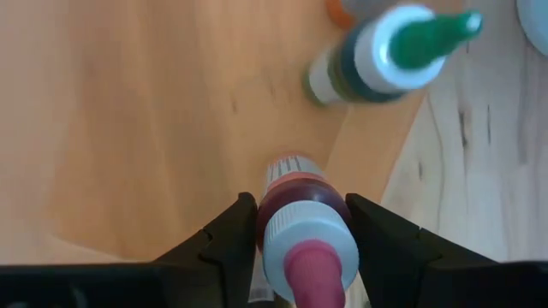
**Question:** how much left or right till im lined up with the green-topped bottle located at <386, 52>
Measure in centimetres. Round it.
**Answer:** 3 centimetres to the right

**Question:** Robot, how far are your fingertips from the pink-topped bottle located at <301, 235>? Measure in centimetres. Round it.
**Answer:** about 3 centimetres

